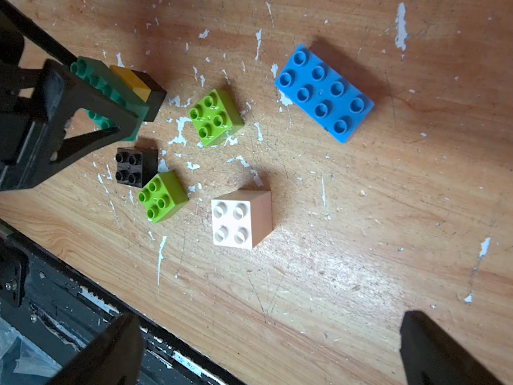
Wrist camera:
Versus the white cube at (241,219), is the black cube at (135,165) further right or further left in the image?
A. left
B. right
=> A. left
In the image, to move the black cube at (135,165) to the blue brick at (325,93), is the direction down or up?
A. up
B. down
=> A. up
If the blue brick at (325,93) stays put, which way does the white cube at (241,219) go to reach it, right or left?
A. right
B. left
=> A. right
If the robot picked up the white cube at (241,219), which way would it have to carry it in the image to reach the blue brick at (325,93), down or up?
A. up
B. down
=> A. up
i'm wondering: would 8 cm forward take the fingertips past the black cube at (135,165)?
A. No
B. Yes
=> A. No
